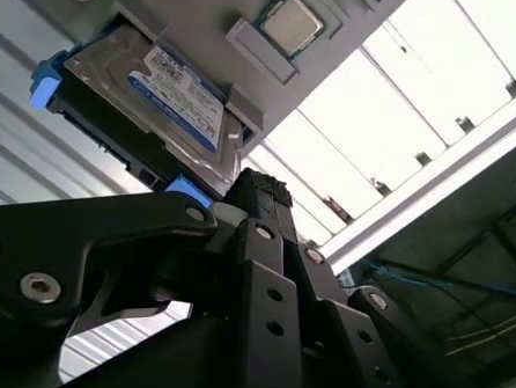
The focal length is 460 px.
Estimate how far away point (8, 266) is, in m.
0.073
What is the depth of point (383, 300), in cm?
11.9
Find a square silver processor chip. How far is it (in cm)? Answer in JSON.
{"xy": [292, 24], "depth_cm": 30.9}
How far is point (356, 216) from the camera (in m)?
0.405
